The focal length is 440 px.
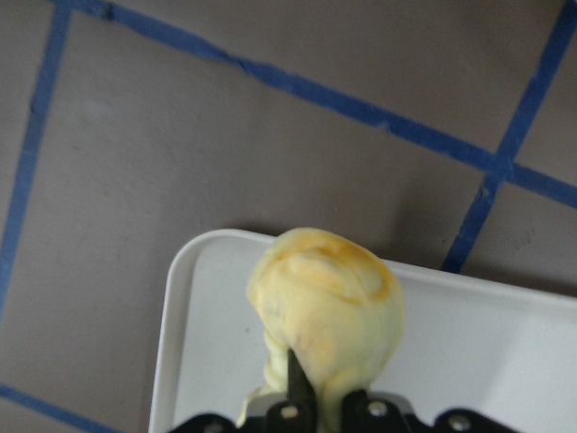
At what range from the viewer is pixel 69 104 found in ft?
0.770

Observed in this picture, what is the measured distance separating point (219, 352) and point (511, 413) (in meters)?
0.164

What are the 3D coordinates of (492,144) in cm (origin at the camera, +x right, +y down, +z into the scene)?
(10.1, -3.6, 21.6)

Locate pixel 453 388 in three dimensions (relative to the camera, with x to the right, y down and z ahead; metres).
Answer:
(0.090, 0.094, 0.236)

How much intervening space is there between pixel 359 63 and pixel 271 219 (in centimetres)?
9.1

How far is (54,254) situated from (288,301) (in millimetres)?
168

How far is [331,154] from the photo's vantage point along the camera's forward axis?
22.5 centimetres

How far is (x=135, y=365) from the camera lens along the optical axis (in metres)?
0.260

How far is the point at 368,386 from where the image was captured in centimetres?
13.4

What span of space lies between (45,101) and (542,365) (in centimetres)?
30.2

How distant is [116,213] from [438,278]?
0.178 m

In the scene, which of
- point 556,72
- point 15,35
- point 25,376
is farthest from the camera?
point 25,376

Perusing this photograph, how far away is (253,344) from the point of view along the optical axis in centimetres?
24.4

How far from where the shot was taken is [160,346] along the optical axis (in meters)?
0.245

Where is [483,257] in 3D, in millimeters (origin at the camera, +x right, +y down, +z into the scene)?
(102, 21, 226)

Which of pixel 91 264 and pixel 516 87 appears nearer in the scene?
pixel 516 87

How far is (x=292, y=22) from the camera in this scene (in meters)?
0.216

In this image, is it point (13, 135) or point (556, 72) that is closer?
point (556, 72)

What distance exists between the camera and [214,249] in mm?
236

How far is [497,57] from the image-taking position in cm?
20.8

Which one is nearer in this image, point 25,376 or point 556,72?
point 556,72

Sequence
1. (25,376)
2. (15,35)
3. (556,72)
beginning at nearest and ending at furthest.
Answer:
(556,72) < (15,35) < (25,376)

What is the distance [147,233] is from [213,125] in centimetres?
7.1
